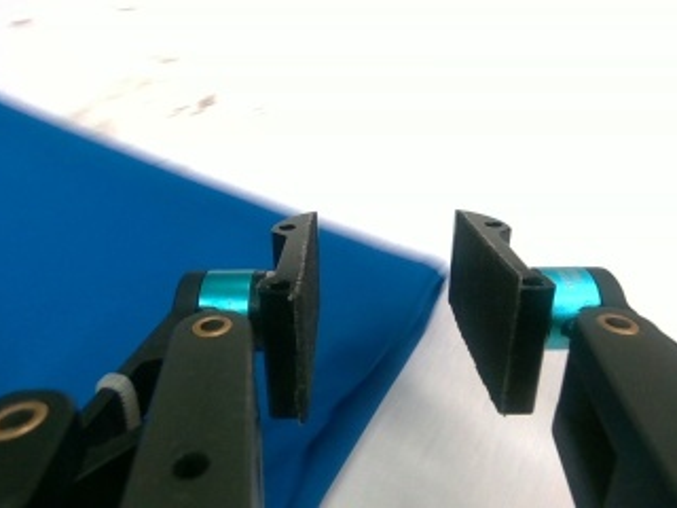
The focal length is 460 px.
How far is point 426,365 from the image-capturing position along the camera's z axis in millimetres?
149

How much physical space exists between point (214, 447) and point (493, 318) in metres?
0.059

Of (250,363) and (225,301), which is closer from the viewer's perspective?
(250,363)

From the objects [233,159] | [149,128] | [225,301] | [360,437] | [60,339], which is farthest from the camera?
[149,128]

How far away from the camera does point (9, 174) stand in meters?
0.223

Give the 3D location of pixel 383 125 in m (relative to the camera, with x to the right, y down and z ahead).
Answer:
(0.021, -0.058, 0.209)

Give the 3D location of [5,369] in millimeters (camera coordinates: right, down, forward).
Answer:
(-121, 42, 166)

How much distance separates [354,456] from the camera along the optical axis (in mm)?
137

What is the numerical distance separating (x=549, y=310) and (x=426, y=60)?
0.186 meters

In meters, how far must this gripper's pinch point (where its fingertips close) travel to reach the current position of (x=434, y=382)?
0.052

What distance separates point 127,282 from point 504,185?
0.153 meters

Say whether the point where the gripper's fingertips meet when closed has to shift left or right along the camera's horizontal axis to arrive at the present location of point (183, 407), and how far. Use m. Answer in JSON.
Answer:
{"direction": "left", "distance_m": 0.028}

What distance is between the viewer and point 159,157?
0.217m

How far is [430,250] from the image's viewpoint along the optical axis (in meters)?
0.171

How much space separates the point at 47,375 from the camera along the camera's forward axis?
162 millimetres

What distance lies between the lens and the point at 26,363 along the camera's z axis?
166 mm

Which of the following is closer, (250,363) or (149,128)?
(250,363)

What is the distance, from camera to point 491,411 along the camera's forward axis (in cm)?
13.9

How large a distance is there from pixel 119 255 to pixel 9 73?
0.582 feet

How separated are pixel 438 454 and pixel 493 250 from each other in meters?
0.075

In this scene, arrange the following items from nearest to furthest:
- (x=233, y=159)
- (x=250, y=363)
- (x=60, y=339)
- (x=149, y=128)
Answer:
(x=250, y=363)
(x=60, y=339)
(x=233, y=159)
(x=149, y=128)

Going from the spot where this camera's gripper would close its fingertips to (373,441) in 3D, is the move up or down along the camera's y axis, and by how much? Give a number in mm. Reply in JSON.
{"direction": "down", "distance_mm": 50}

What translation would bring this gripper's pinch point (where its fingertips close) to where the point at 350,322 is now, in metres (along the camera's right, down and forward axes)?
(-0.005, 0.017, 0.043)

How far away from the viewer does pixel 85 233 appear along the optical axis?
0.196 metres

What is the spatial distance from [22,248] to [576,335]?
213 millimetres

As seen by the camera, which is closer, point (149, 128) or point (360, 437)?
point (360, 437)

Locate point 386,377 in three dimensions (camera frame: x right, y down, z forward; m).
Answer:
(0.015, 0.039, 0.145)
